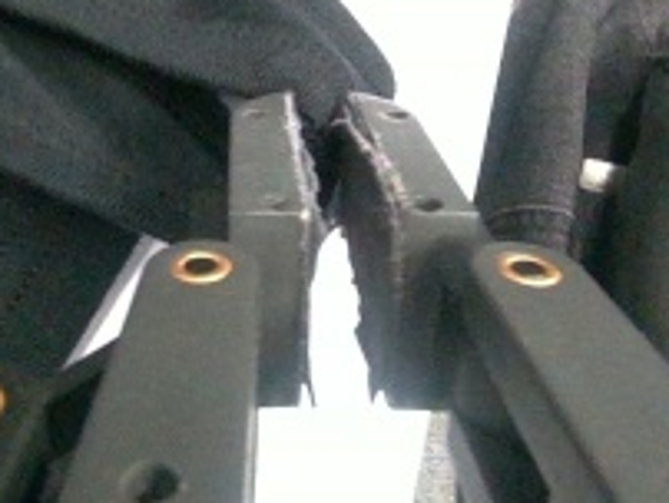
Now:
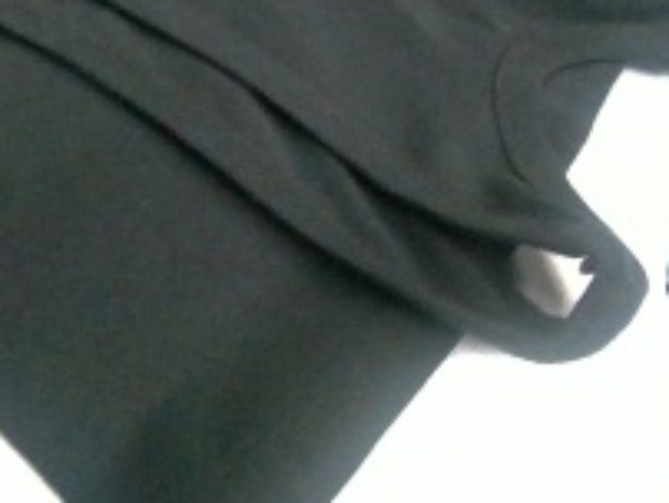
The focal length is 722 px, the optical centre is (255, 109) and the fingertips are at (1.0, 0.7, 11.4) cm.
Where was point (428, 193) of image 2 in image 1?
[91, 12]
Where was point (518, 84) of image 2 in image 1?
out of view
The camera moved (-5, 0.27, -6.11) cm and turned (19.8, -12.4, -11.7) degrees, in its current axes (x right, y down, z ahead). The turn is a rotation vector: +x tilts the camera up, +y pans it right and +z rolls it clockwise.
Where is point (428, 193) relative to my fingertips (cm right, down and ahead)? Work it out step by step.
In image 1: (91, 12)
Lens distortion: small
Corrected for the turn = (91, 12) rotated by (-19.8, 12.4, 11.7) degrees = (247, 248)
Shift in x = 247 - 428 = -181 px
Pixels from centre = 247 - 255 = -8 px
Depth = (focal length · move right - pixels from centre · move ahead) / shift = (722 · (-5) - (-8) · (-6.11)) / (-181) = (-3610 - 48.88) / (-181) = -3658.88 / (-181) = 20.2 cm
Right of the camera = (x - centre x) · depth / focal length = (428 - 255) · 20.2 / 722 = 4.8 cm
Down from the camera = (y - centre y) · depth / focal length = (193 - 109) · 20.2 / 722 = 2.4 cm
From the fingertips = (right, down, depth) - fingertips = (4.8, 2.4, 20.2) - (1.0, 0.7, 11.4) = (3.8, 1.7, 8.8) cm
Between the fingers? no
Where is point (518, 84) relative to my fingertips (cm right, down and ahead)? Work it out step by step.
In image 1: out of view, so can't triangulate
Depth ≈ 24.8 cm
Right of the camera = (x - centre x) · depth / focal length = (518 - 255) · 24.8 / 722 = 9.0 cm
Down from the camera = (y - centre y) · depth / focal length = (84 - 109) · 24.8 / 722 = -0.9 cm
From the fingertips = (right, down, depth) - fingertips = (9.0, -0.9, 24.8) - (1.0, 0.7, 11.4) = (8.0, -1.6, 13.4) cm
Between the fingers? no
